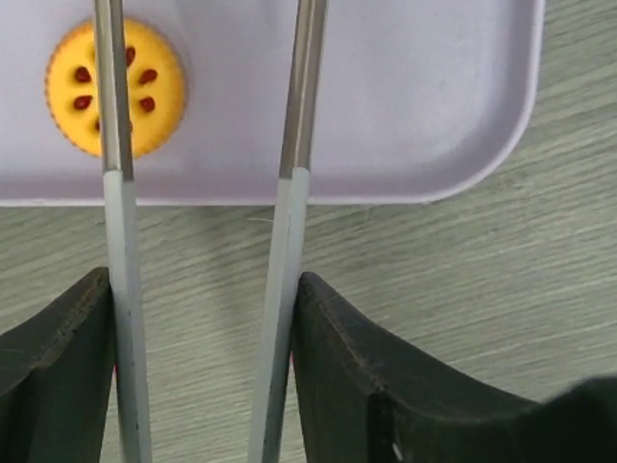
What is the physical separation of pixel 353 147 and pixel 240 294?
6.6 centimetres

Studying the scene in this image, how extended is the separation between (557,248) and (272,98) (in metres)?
0.107

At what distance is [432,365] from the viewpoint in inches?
3.66

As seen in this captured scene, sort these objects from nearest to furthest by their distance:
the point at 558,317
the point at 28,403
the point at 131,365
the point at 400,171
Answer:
the point at 28,403 → the point at 131,365 → the point at 400,171 → the point at 558,317

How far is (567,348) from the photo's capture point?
0.762ft

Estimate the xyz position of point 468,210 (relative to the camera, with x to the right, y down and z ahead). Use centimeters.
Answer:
(5.2, -0.7, 21.6)

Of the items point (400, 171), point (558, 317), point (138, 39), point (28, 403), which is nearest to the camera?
point (28, 403)

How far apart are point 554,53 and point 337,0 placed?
0.068m

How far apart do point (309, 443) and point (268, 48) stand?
12.4cm

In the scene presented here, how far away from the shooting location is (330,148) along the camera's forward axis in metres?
0.205

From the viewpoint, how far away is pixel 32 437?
0.076 m

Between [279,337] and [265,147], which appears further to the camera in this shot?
[265,147]

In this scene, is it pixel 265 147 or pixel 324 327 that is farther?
pixel 265 147

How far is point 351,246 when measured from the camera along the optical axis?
22.0 cm

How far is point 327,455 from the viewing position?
103 millimetres

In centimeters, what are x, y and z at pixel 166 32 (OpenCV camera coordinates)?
(-4.5, -6.4, 19.2)

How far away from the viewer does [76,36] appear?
18.4 cm

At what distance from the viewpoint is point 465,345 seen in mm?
232

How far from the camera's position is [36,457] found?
0.077 m

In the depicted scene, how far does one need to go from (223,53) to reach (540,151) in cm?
10.6

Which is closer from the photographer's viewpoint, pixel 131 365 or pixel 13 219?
pixel 131 365

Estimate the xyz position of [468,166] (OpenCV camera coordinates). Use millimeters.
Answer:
(49, -21, 204)

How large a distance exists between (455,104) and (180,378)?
0.139 meters
